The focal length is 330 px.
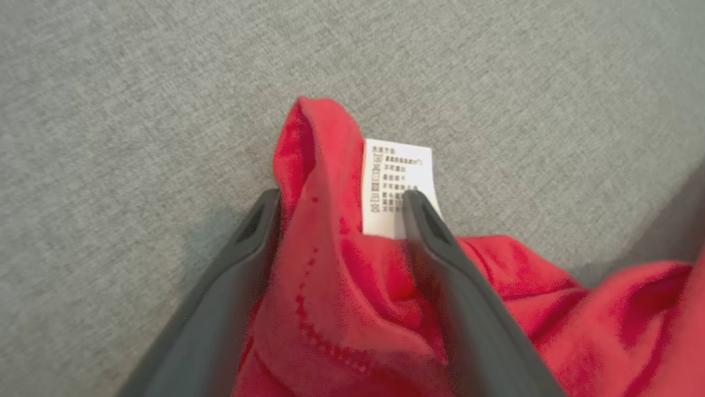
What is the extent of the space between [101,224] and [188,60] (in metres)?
0.055

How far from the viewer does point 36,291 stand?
0.257ft

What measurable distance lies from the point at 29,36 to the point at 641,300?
0.741 ft

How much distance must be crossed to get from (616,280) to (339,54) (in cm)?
12.6

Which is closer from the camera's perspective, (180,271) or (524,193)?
(180,271)

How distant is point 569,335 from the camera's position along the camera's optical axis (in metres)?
0.108

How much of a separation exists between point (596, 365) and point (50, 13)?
0.204 meters

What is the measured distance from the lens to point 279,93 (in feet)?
0.342

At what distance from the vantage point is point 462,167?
0.118 meters

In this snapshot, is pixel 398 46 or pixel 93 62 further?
pixel 398 46

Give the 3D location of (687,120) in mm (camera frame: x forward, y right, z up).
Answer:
(164, 167, 38)

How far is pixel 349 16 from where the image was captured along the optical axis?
0.117 m

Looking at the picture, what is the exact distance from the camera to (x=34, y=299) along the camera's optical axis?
7.8cm

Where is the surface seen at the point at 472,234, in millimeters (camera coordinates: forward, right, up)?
(115, 40, -12)

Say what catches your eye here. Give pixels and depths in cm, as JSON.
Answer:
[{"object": "white care label", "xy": [398, 173], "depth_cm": 10.9}]

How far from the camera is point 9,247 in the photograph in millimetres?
78

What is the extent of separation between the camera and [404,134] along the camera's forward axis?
11.4 centimetres

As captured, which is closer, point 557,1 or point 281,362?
point 281,362
